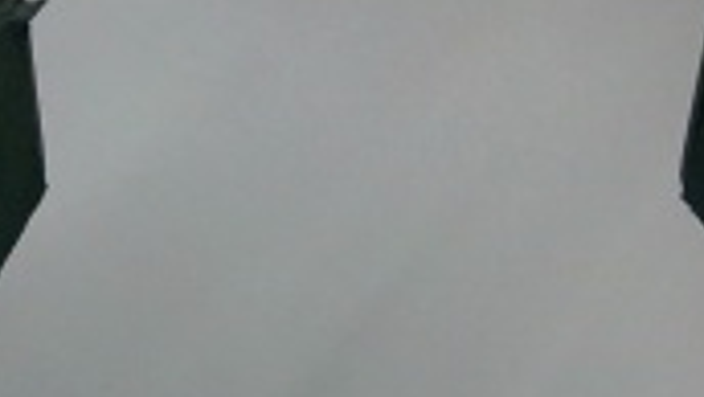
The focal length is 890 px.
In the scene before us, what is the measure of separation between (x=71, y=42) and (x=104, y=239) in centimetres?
7.2

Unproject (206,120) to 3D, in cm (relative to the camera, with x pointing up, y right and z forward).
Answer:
(2.4, -4.4, 26.4)

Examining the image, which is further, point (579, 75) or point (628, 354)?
point (579, 75)

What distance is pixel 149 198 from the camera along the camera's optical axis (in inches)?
9.77

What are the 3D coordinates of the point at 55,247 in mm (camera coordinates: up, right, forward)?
(-13, -79, 237)

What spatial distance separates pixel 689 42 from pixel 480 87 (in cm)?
7.9

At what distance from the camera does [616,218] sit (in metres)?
0.262

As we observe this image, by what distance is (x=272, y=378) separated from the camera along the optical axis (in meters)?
0.226

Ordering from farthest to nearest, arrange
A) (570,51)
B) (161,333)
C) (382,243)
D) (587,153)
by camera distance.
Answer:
1. (570,51)
2. (587,153)
3. (382,243)
4. (161,333)

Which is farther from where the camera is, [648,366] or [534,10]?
[534,10]

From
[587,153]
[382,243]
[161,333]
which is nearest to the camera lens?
[161,333]

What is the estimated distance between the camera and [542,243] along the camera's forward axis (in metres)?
0.255

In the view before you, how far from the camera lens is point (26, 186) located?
9.7cm

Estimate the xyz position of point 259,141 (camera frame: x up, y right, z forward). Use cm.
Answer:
(1.7, -2.7, 26.2)

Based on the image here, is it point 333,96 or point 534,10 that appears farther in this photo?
point 534,10

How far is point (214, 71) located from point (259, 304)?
0.079 m

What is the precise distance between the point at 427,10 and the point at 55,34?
4.84 inches

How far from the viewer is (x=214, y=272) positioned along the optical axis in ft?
0.782

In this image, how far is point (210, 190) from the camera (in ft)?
0.824

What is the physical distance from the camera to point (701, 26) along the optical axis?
30.8cm

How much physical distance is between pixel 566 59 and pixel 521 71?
1.7 centimetres

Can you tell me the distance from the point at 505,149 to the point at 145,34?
119 millimetres

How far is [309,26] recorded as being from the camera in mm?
289
